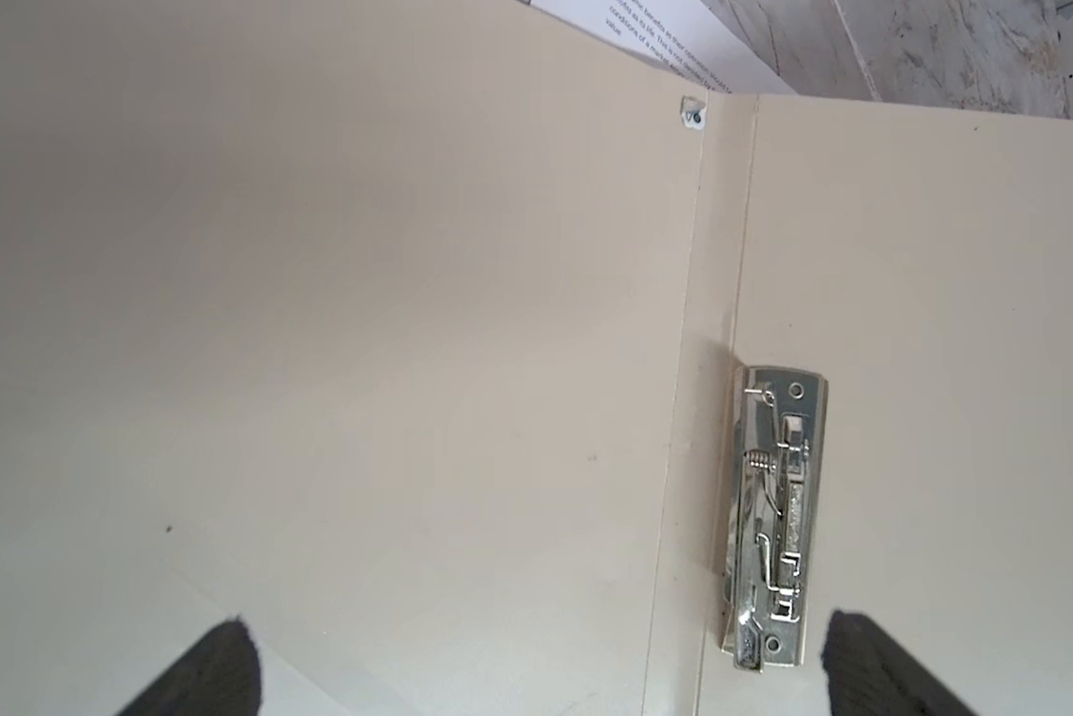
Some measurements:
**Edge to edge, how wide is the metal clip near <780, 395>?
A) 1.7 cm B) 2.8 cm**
B) 2.8 cm

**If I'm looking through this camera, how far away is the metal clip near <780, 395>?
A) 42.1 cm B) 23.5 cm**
B) 23.5 cm

